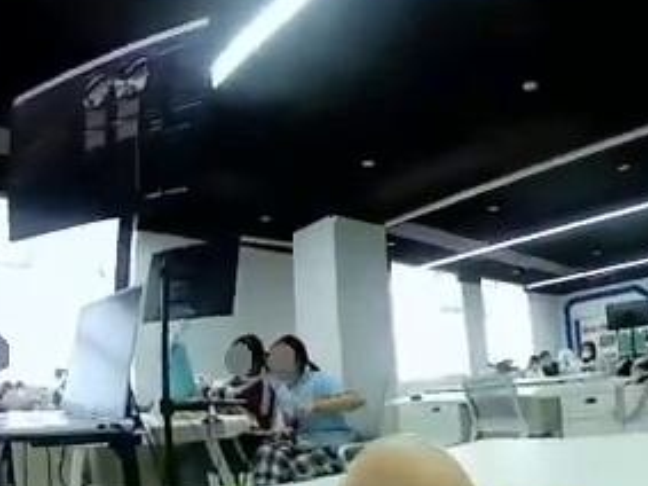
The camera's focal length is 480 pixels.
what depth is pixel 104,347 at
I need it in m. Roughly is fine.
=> 0.85 metres.
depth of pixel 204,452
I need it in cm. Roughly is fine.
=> 223 centimetres.
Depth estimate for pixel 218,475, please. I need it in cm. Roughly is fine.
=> 219 centimetres.
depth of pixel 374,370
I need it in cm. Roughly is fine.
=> 466 centimetres.
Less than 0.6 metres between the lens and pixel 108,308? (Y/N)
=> N.
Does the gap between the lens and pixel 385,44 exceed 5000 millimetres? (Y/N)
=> N.
